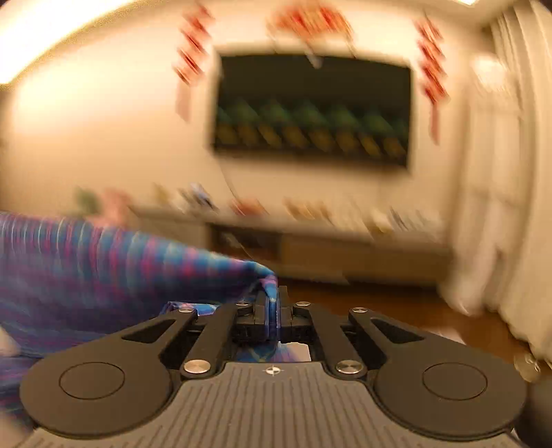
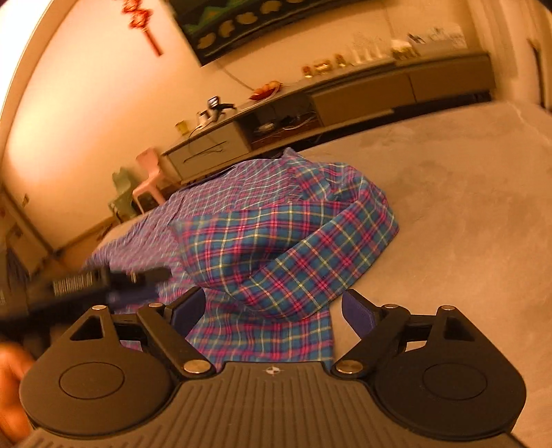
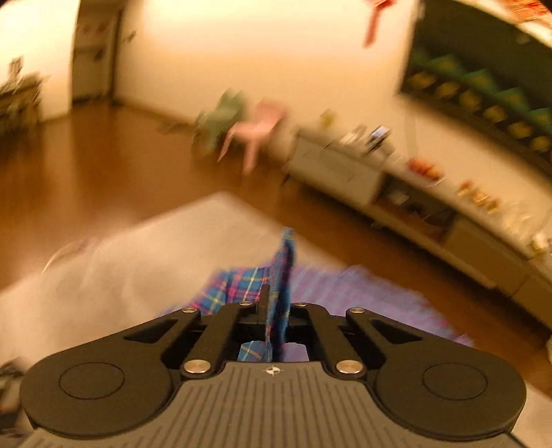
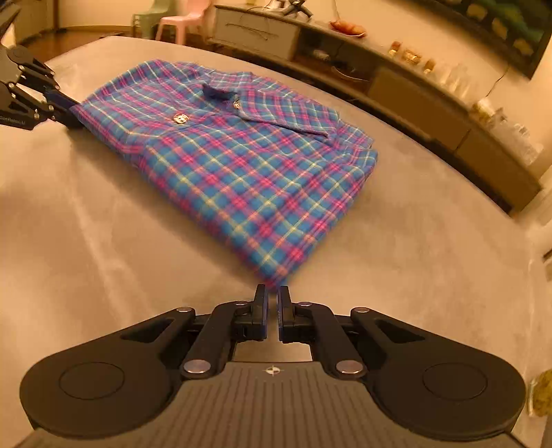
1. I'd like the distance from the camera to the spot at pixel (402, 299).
0.19 m
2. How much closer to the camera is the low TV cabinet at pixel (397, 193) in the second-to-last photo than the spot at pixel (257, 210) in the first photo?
0.31 m
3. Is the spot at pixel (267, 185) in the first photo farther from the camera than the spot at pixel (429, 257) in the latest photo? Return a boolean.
true
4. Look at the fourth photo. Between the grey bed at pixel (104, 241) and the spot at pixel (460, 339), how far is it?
0.31 m
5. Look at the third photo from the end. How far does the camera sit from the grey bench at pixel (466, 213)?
0.22 m
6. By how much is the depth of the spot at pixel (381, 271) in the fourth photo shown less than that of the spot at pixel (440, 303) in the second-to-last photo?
0.98 m
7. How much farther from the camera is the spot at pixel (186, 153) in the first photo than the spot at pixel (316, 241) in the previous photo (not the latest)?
0.49 m
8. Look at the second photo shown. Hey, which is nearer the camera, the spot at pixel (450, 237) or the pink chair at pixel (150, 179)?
the spot at pixel (450, 237)
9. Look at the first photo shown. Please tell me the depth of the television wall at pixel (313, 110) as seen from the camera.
1.59 m
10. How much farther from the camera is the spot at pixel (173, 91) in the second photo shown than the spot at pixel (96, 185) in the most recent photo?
1.53 m
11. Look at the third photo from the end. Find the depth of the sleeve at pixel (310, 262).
0.23 m
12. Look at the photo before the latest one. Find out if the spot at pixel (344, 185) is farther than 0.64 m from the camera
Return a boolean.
true
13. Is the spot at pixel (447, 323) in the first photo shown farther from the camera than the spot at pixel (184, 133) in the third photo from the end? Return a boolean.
false
